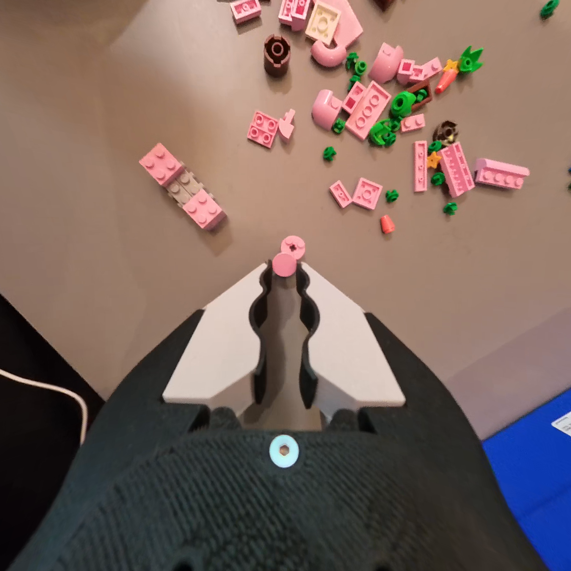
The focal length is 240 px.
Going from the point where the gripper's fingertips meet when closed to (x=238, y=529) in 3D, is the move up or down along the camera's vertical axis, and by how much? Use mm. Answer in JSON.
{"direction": "down", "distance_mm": 55}

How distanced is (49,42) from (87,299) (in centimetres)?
14.8

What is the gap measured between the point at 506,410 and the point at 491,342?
0.064 meters

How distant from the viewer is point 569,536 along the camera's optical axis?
0.431 ft

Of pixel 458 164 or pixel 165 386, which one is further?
pixel 458 164

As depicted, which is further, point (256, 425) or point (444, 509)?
point (256, 425)

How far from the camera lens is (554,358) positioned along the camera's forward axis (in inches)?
7.70

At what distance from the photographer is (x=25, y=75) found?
0.137 meters

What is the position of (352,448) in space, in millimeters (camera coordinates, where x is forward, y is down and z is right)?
(50, 34, 14)

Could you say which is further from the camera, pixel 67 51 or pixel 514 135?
pixel 514 135

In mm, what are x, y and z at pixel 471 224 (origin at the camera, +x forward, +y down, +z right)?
(174, -44, 135)

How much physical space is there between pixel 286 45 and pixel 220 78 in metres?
0.043

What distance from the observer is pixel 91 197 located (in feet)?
0.489

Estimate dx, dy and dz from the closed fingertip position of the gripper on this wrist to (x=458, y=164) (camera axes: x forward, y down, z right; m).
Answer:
(0.006, -0.066, 0.114)

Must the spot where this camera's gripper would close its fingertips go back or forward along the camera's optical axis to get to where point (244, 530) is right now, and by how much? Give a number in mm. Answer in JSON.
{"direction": "back", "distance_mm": 113}

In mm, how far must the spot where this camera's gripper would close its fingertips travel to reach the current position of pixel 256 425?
124

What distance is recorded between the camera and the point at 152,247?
0.513 ft

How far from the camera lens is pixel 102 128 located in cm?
14.5

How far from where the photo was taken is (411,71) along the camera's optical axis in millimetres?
148

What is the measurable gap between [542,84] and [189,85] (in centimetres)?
23.7

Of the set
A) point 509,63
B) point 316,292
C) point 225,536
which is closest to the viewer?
point 225,536

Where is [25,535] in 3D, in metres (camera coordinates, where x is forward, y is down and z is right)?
(0.146, 0.152, -0.158)

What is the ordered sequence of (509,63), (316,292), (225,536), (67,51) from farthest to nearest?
1. (509,63)
2. (67,51)
3. (316,292)
4. (225,536)

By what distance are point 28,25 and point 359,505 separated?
259 mm

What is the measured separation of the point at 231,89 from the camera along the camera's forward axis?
5.84 inches

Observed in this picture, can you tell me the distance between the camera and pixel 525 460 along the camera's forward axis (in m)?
0.172

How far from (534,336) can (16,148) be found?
1.251ft
